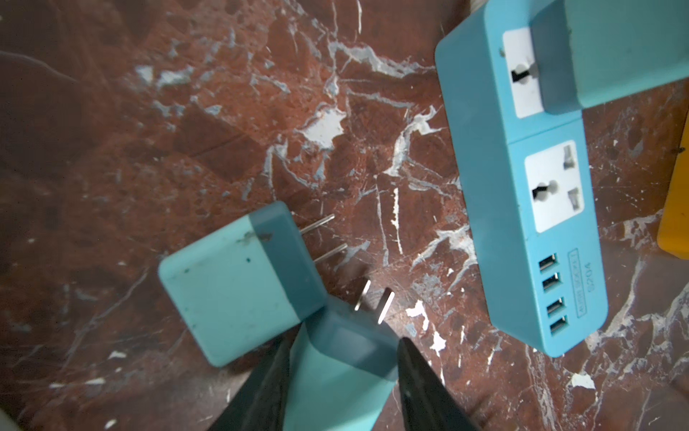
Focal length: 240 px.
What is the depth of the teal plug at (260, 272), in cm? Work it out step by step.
Real size ≈ 4.0 cm
Endpoints: (232, 222), (291, 326)
Size in pixels = √((291 - 232)² + (326 - 222)²) = 120 px
Depth = focal length × real size / size in pixels = 240 × 4.0 / 120 = 8.0 cm
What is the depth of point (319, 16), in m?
0.11
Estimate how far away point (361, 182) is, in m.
0.12
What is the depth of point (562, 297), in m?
0.12
